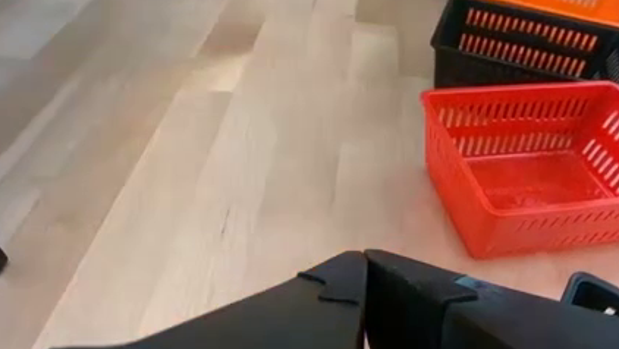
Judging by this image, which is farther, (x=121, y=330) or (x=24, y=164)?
(x=24, y=164)

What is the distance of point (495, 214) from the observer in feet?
0.797

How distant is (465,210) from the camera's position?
27.5 centimetres

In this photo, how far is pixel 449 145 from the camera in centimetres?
28.2

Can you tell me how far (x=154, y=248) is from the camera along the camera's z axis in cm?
27.6

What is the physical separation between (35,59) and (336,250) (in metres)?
0.313

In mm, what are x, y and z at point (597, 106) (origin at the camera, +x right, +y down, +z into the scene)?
(208, -49, 339)

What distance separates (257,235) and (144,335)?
0.281ft

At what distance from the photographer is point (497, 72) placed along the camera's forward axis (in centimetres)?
36.8

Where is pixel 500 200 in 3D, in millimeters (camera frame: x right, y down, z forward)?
(132, 18, 323)

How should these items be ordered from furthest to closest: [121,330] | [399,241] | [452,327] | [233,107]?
[233,107], [399,241], [121,330], [452,327]

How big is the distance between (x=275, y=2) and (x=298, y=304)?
0.500 metres

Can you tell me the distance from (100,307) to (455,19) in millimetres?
370

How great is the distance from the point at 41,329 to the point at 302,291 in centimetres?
21.6

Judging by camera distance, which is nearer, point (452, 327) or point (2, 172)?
point (452, 327)

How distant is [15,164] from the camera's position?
0.317 m

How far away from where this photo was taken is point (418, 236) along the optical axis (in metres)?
0.296

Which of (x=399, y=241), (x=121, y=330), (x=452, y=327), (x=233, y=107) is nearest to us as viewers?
(x=452, y=327)

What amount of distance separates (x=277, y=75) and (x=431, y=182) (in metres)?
0.169

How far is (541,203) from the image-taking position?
0.323 metres

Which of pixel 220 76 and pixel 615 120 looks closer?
pixel 615 120

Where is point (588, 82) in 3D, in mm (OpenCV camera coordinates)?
(196, -64, 331)

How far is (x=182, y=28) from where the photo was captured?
0.466 metres
